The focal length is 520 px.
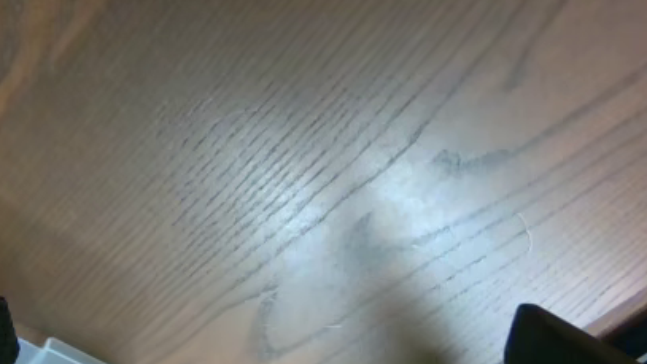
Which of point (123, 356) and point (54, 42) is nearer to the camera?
point (54, 42)

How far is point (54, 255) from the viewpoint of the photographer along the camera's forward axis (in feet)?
0.902

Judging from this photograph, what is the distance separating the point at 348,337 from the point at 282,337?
0.043 meters

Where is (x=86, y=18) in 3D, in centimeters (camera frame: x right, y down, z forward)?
(-10.8, -7.5, 21.9)

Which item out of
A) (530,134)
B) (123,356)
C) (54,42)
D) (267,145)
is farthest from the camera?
(123,356)

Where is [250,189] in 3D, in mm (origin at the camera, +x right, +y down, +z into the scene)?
(-40, 4, 277)

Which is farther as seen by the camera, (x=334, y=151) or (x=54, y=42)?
(x=334, y=151)

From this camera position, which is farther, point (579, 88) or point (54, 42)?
point (579, 88)

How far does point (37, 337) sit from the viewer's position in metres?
0.301

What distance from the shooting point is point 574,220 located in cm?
32.7

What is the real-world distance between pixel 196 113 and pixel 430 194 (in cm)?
13.7

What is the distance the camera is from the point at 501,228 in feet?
1.049

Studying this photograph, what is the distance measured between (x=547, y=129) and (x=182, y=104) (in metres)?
0.194

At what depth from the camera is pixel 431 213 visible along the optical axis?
30.6 cm

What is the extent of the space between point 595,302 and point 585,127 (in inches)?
5.17

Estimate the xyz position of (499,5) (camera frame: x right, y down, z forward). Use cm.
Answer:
(8.3, -8.4, 25.4)

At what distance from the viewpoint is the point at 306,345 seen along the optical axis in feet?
1.115

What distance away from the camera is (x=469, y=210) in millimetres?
309

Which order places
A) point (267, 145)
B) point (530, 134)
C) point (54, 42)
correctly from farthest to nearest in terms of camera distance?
point (530, 134) → point (267, 145) → point (54, 42)

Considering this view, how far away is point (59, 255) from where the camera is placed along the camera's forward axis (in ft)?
0.904

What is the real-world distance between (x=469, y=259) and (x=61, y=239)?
0.239m

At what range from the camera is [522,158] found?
0.298 m

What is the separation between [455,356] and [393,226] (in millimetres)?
120
